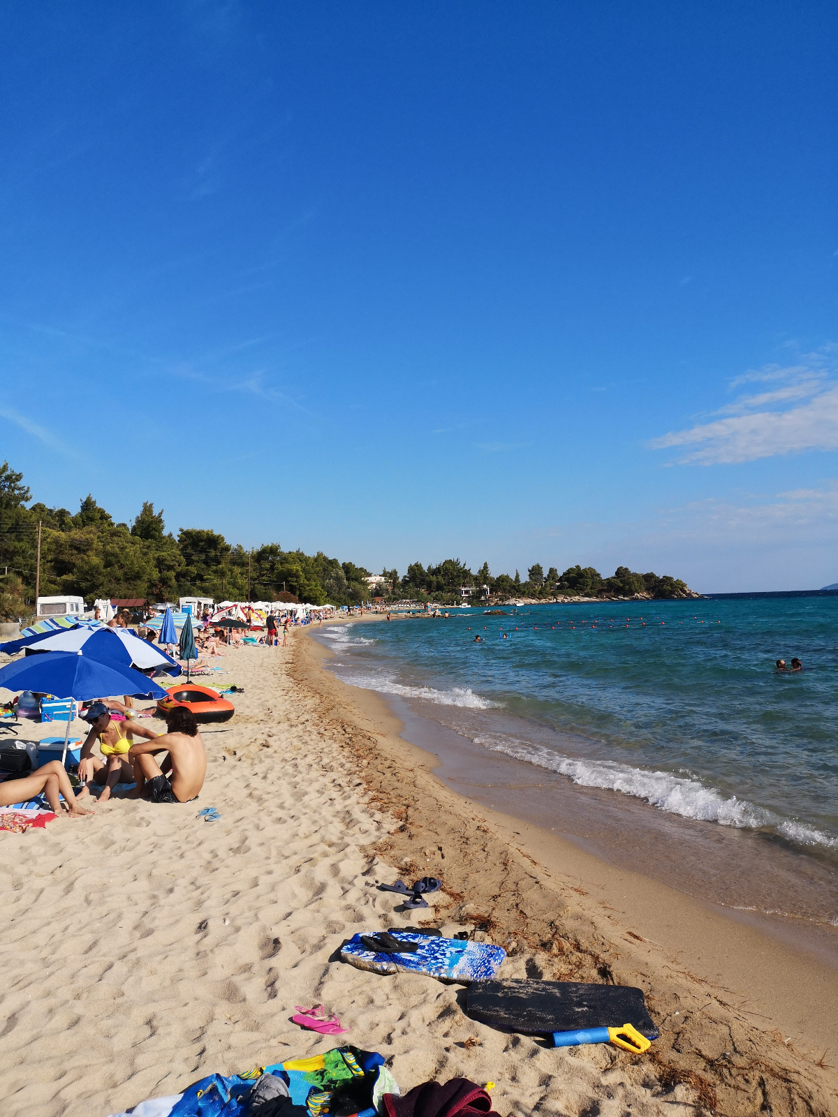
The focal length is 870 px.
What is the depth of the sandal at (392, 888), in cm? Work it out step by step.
Edge pixels: (376, 883), (413, 892)
True size ≈ 22.1 cm
Size in pixels = √((413 − 376)² + (892 − 883)²) = 38 px
Distance = focal length × true size / size in pixels = 870 × 22.1 / 38 = 506.0 cm
